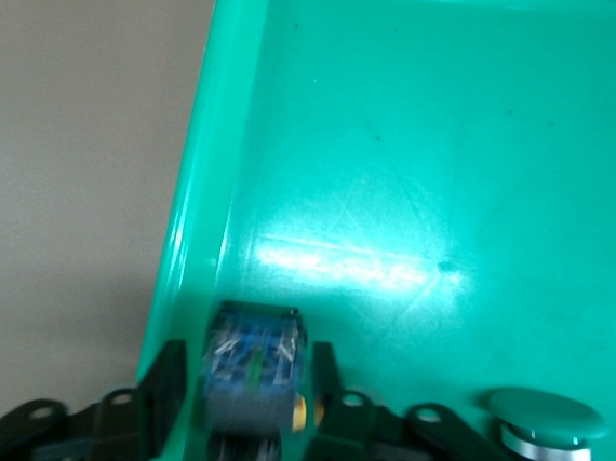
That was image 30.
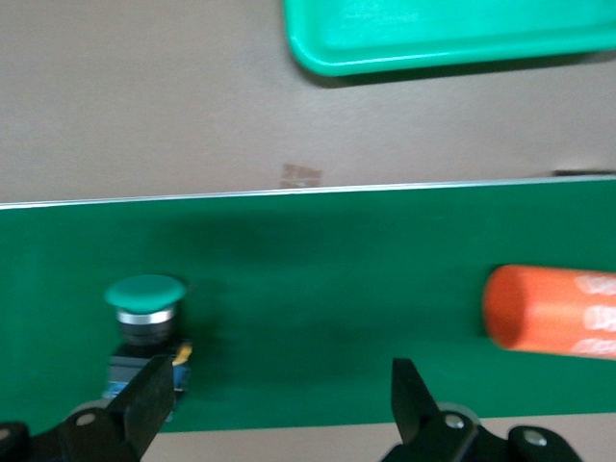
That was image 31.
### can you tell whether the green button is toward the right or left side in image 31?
left

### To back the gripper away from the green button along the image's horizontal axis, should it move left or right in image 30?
left

